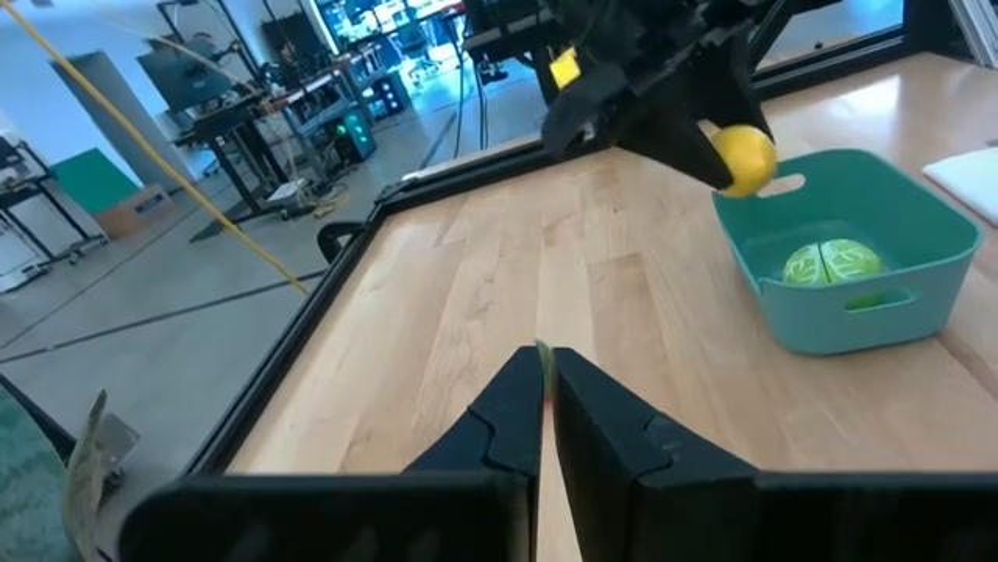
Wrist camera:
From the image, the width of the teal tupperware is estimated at 11.2cm.
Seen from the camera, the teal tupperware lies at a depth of 34.4cm.
